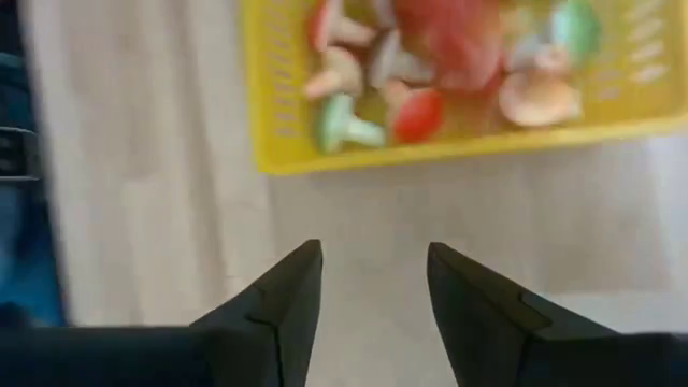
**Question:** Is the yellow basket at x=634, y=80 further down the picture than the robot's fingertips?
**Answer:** No.

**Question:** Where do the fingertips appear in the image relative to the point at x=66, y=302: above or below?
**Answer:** The fingertips appear above the point at x=66, y=302 in the image.

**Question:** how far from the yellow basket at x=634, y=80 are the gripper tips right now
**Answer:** The gap is 4.2 inches.

